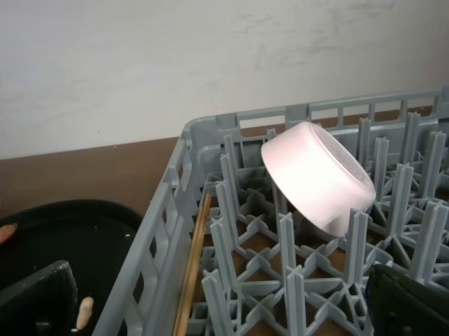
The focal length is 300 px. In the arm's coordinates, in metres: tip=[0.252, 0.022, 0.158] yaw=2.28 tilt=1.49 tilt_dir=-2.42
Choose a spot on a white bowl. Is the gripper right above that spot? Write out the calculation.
White bowl: at (322, 177)
Spot straight below the gripper: below the picture
Offset right in the picture ≈ 0.076 m
Offset up in the picture ≈ 0.153 m
Picture right, in the arm's axes = (cos(yaw), sin(yaw)) = (cos(2.28), sin(2.28)) = (-0.651, 0.759)
Picture up, in the arm's axes = (-sin(yaw), cos(yaw)) = (-0.759, -0.651)
Move = offset right · picture right + offset up · picture up = 0.076 · (-0.651, 0.759) + 0.153 · (-0.759, -0.651) = (-0.166, -0.042) m
New position = tip + move = (0.252, 0.022) + (-0.166, -0.042) = (0.086, -0.020) m
Length of the move = √((-0.166)² + (-0.042)²) = 0.171 m
Lined up (within 0.02 m)? 0.171 ≥ 0.02, so no
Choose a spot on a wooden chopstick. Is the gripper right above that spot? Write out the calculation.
Wooden chopstick: at (195, 261)
Spot straight below the gripper: below the picture
Offset right in the picture ≈ -0.047 m
Offset up in the picture ≈ 0.147 m
Picture right, in the arm's axes = (cos(yaw), sin(yaw)) = (cos(2.28), sin(2.28)) = (-0.651, 0.759)
Picture up, in the arm's axes = (-sin(yaw), cos(yaw)) = (-0.759, -0.651)
Move = offset right · picture right + offset up · picture up = -0.047 · (-0.651, 0.759) + 0.147 · (-0.759, -0.651) = (-0.081, -0.131) m
New position = tip + move = (0.252, 0.022) + (-0.081, -0.131) = (0.171, -0.109) m
Length of the move = √((-0.081)² + (-0.131)²) = 0.154 m
Lined up (within 0.02 m)? 0.154 ≥ 0.02, so no
